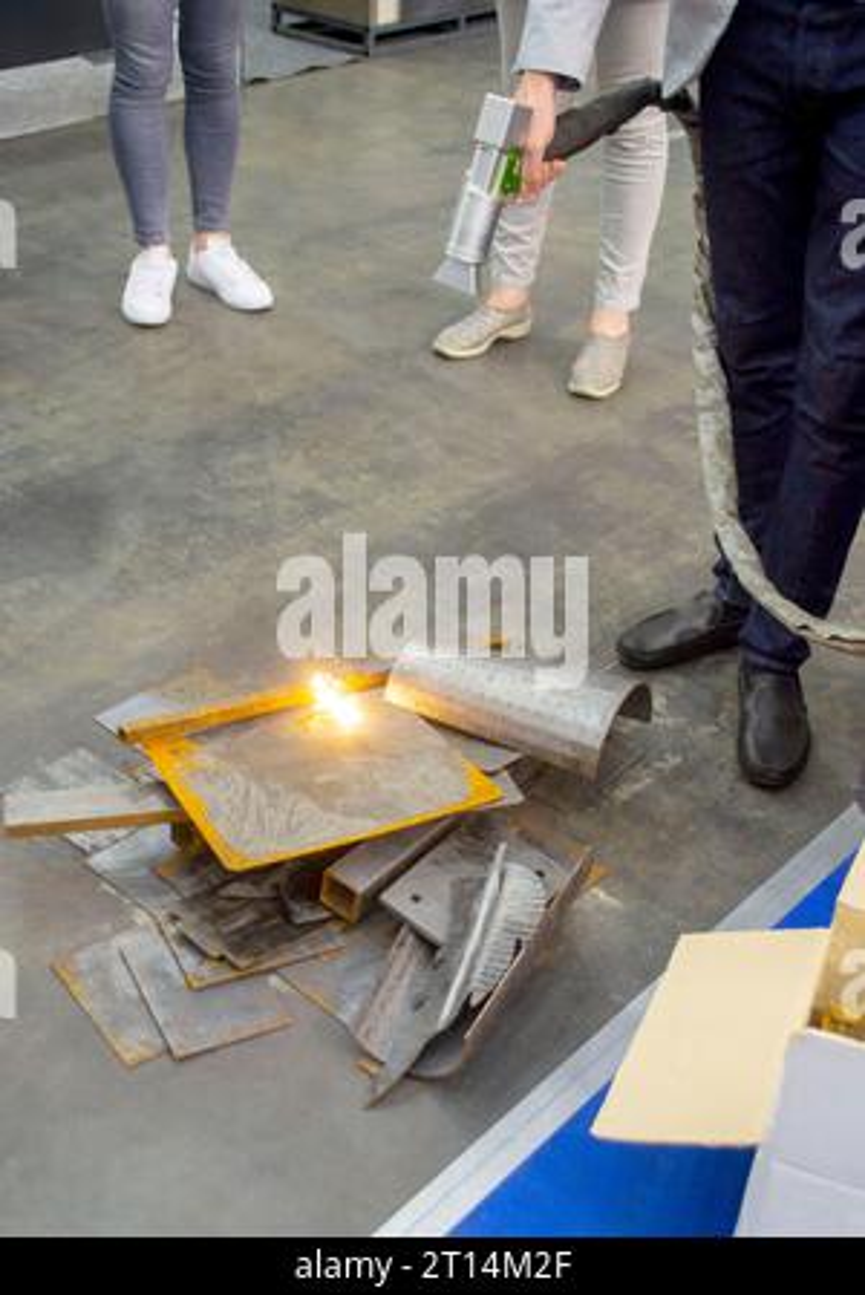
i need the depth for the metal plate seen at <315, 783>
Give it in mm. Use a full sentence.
From the viewpoint of this photo, the metal plate seen at <315, 783> is 3190 mm away.
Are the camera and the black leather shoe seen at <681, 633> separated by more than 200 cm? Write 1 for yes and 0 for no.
1
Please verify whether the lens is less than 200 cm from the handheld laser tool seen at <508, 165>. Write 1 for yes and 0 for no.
0
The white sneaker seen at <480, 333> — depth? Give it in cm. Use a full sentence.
The distance from the camera to the white sneaker seen at <480, 333> is 472.3 cm.
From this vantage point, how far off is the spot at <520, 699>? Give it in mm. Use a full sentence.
Along the camera's viewing axis, the spot at <520, 699> is 3323 mm out.
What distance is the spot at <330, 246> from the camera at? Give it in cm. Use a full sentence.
The camera sees the spot at <330, 246> at a depth of 532.4 cm.
